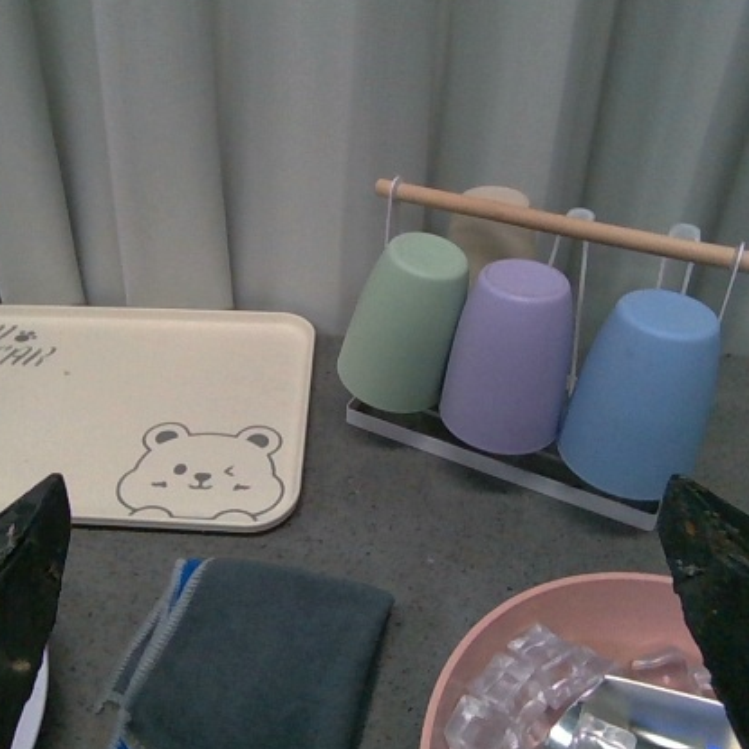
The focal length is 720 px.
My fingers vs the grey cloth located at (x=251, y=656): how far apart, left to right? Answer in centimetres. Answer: 2.9 cm left
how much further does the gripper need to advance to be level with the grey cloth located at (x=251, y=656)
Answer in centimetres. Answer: 16.2 cm
